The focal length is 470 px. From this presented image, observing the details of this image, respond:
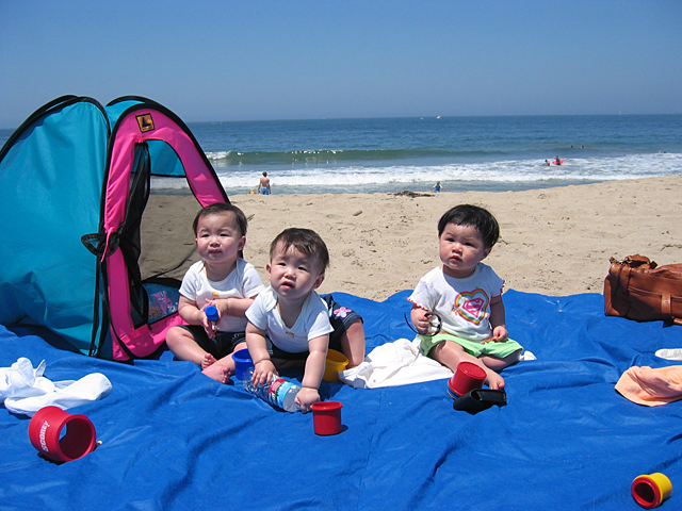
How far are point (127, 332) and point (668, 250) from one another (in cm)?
604

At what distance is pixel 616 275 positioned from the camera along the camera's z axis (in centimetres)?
392

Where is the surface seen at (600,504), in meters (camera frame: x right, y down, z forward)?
(1.04, 0.99, 1.88)

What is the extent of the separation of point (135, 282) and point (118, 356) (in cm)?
56

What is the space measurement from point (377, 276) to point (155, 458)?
3.62 meters

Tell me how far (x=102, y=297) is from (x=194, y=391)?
964 millimetres

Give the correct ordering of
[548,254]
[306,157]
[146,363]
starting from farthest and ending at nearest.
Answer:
[306,157] → [548,254] → [146,363]

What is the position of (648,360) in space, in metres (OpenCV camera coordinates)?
(2.14, 0.73, 3.26)

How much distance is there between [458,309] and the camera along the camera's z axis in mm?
3266

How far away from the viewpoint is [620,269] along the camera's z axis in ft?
12.8

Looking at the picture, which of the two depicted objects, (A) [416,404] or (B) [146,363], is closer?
(A) [416,404]

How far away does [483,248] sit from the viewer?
3.14 meters

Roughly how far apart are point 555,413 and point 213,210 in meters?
2.51

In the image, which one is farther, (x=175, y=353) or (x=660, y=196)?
(x=660, y=196)

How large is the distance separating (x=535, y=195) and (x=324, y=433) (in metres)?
9.14

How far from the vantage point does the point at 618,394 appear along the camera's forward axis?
9.27 ft

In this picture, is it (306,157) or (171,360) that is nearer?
(171,360)

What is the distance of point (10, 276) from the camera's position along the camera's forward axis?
3.40 m

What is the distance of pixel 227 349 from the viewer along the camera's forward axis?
3424 millimetres

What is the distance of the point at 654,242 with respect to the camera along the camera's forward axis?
6098 millimetres

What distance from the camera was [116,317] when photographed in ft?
10.8

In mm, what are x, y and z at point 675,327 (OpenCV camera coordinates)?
(2621, 564, 3686)

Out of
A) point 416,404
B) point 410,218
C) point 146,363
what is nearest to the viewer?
point 416,404
